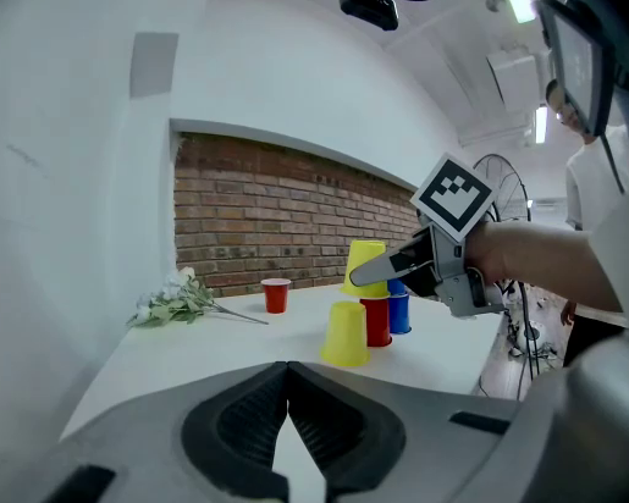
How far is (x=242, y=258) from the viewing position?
0.776 m

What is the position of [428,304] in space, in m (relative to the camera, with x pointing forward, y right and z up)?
(0.505, 0.343, -0.149)

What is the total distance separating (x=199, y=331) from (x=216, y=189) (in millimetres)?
636

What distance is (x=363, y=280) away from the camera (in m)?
0.226

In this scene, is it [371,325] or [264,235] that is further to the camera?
[264,235]

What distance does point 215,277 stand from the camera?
27.70 inches

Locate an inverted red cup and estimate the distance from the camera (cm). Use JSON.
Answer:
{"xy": [379, 321], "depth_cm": 27.8}

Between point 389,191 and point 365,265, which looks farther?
point 389,191

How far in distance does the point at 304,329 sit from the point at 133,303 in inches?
20.11

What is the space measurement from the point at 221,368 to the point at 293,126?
935 mm

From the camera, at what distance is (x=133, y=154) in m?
0.378

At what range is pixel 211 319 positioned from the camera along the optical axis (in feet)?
1.167

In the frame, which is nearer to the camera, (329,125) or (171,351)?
(171,351)

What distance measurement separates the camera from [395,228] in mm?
1479

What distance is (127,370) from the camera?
0.138m

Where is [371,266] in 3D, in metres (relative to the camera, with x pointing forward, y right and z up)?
(0.217, 0.068, -0.017)

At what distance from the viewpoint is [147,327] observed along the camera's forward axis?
10.46 inches

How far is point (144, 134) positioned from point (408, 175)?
1.602 m
